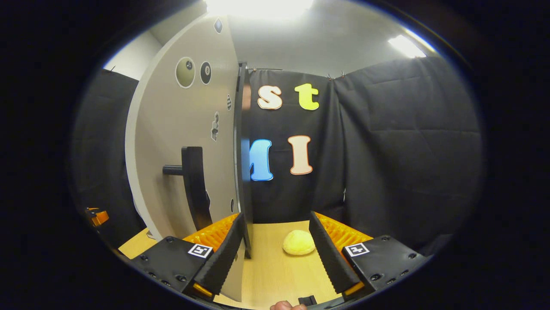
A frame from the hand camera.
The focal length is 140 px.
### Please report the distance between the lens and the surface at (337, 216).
35.2 inches

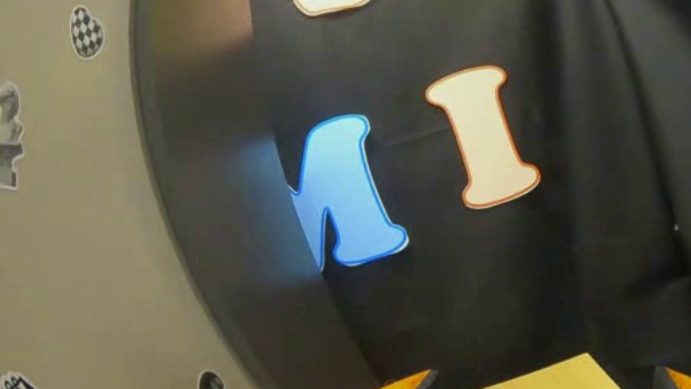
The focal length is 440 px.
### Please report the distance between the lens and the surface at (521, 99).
32.3 inches

